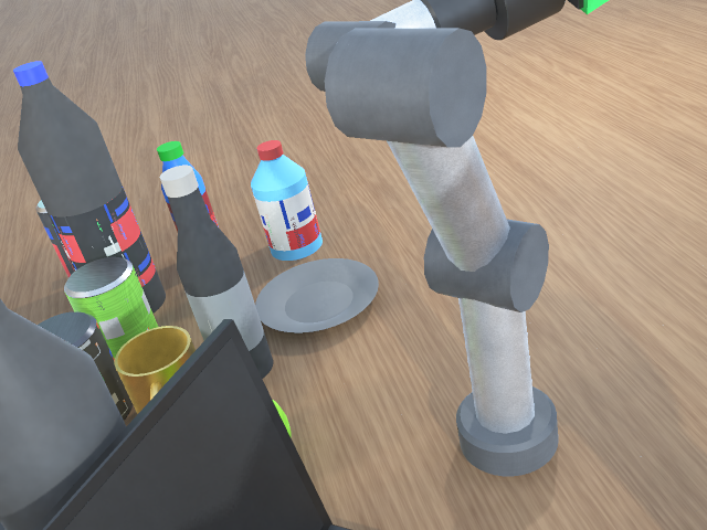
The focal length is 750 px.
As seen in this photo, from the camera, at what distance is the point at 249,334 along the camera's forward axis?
74.6 centimetres

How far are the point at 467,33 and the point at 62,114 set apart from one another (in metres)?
0.541

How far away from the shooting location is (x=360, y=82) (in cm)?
40.2

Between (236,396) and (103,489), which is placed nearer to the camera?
(103,489)

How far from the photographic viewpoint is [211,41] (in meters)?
2.001

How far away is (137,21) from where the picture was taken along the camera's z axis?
7.892 feet

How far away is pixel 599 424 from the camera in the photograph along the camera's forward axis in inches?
25.08

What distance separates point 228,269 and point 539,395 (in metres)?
0.302

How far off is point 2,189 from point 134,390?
0.846 meters

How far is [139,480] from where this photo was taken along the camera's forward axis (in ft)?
1.403

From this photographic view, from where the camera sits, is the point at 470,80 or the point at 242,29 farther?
the point at 242,29

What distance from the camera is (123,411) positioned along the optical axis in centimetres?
75.5

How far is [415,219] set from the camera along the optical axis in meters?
0.991

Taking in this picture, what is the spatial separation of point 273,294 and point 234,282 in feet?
0.556

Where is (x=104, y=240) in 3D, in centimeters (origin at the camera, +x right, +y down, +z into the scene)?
(-28.1, -2.8, 85.3)

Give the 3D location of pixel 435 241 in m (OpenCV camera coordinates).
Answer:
(0.058, -0.017, 0.534)

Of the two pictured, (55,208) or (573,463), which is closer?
(573,463)
